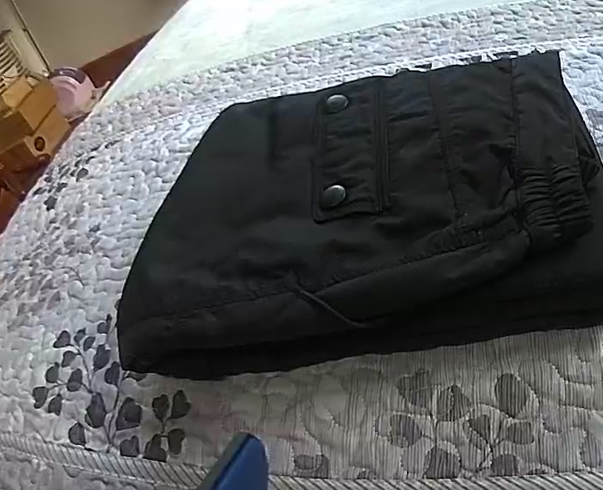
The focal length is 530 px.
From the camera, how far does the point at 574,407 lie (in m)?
0.256

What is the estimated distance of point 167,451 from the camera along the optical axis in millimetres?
360

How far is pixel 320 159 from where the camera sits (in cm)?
38.5

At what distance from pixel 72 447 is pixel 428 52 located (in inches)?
22.40

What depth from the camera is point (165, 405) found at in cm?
38.6

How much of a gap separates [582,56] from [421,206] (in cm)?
33.3

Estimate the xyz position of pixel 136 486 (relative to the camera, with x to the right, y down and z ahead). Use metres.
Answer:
(-0.133, 0.170, 0.354)

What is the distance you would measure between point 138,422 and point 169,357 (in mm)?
80

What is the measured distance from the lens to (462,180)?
32.4 centimetres

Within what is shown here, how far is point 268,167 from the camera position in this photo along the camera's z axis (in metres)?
0.403

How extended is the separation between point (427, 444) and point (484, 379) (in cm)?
5.1

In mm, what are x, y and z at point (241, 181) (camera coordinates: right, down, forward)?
(-47, -48, 403)

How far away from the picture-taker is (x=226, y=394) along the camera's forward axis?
367 mm

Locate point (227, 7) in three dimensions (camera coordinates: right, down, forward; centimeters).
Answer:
(-19.3, -52.4, 110.6)

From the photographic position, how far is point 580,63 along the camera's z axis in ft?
1.590

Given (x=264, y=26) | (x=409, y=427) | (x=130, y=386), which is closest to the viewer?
(x=409, y=427)

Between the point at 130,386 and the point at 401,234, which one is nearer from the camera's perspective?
the point at 401,234

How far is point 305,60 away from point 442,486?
1.981ft

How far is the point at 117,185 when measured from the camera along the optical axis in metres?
0.670

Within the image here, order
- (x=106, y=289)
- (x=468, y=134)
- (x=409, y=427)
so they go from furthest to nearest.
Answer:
(x=106, y=289)
(x=468, y=134)
(x=409, y=427)

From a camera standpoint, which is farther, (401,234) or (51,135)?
(51,135)

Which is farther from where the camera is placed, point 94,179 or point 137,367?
point 94,179

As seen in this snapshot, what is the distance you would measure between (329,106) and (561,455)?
0.990ft
